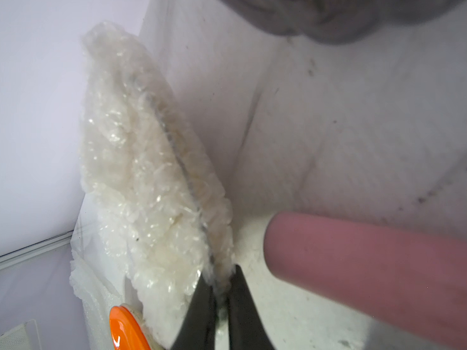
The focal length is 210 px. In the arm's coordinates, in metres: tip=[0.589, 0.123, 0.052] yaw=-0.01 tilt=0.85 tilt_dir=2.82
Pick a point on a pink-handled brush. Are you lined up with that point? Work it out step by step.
Pink-handled brush: pixel (379, 265)
Going straight down, the gripper lands at: (262, 249)
Gap right in the image ≈ 0.053 m
Gap up in the image ≈ 0.035 m, ignoring height (the point only appears below the landing spot because of the viewpoint)
Image right, in the arm's axes = (cos(yaw), sin(yaw)) = (cos(-0.01), sin(-0.01)) = (1.000, -0.010)
Image up, in the arm's axes = (-sin(yaw), cos(yaw)) = (0.010, 1.000)
Move = gap right × image right + gap up × image up = 0.053 × (1.000, -0.010) + 0.035 × (0.010, 1.000) = (0.053, 0.034) m
New position = tip + move = (0.589, 0.123) + (0.053, 0.034) = (0.642, 0.157) m
Length of the move = √(0.053² + 0.034²) = 0.063 m
Lined up (within 0.02 m)? 0.063 ≥ 0.02, so no
